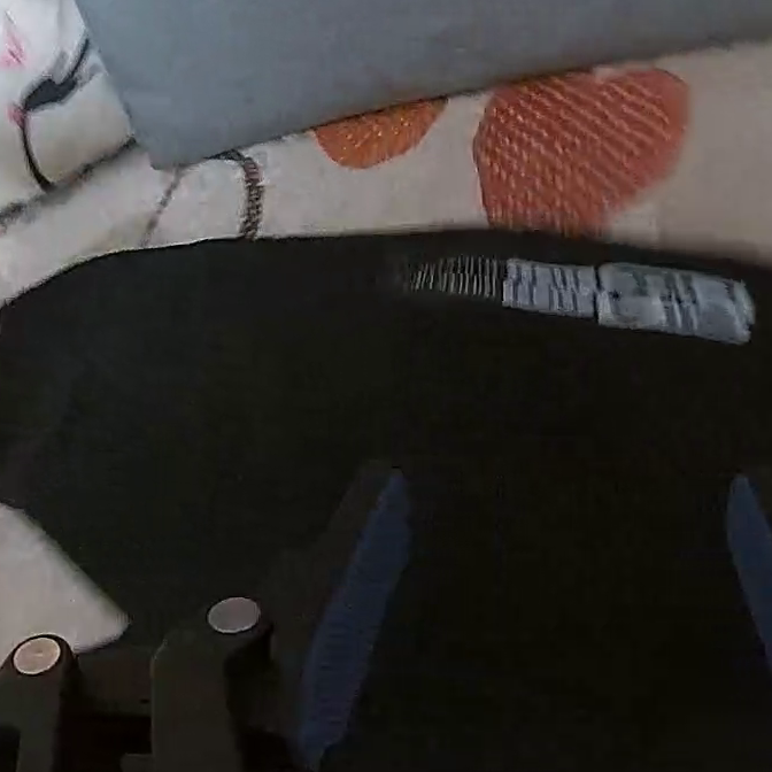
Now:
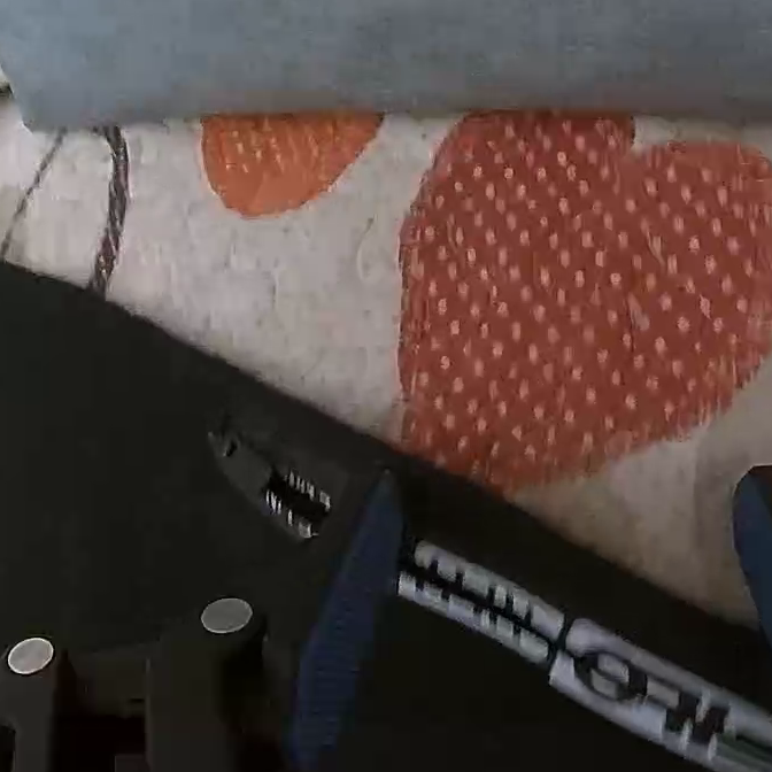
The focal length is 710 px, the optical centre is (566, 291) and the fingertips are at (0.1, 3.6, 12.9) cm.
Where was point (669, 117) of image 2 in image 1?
[611, 62]
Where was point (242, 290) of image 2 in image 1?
[371, 203]
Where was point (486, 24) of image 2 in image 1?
[504, 29]
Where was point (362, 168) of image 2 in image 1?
[440, 125]
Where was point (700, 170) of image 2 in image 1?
[633, 84]
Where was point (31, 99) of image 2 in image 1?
[172, 134]
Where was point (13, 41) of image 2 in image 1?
[150, 97]
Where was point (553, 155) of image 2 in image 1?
[552, 94]
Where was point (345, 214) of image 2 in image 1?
[432, 150]
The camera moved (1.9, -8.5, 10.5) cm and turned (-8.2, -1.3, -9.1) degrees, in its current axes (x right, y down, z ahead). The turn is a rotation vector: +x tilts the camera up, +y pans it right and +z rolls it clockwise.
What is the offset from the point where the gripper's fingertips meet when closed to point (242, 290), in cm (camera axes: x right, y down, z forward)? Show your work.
Match in image 1: (371, 203)
Lens distortion: large, but it mostly cancels out here
With the camera's turn undone = (371, 203) rotated by (8.2, 1.3, 9.1) degrees = (407, 69)
Parallax in y = 69 - 290 = -221 px
Pixels from centre = 69 - 291 = -222 px
Depth = (focal length · move down - pixels from centre · move ahead) / parallax = (710 · (-8.5) - (-222) · 10.5) / (-221) = (-6035 - (-2331)) / (-221) = -3704 / (-221) = 16.8 cm
Right of the camera ≈ -8.3 cm
Down from the camera ≈ 0.0 cm
From the fingertips = (right, down, depth) - fingertips = (-8.3, 0.0, 16.8) - (0.1, 3.6, 12.9) = (-8.4, -3.6, 3.9) cm
Between the fingers? no
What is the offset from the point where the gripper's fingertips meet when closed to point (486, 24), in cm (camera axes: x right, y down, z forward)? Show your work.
Match in image 1: (504, 29)
Lens distortion: too large to triangulate
Depth by eye ≈ 14.5 cm
Right of the camera ≈ -1.7 cm
Down from the camera ≈ -5.8 cm
From the fingertips = (right, down, depth) - fingertips = (-1.7, -5.8, 14.5) - (0.1, 3.6, 12.9) = (-1.8, -9.4, 1.6) cm
Between the fingers? no
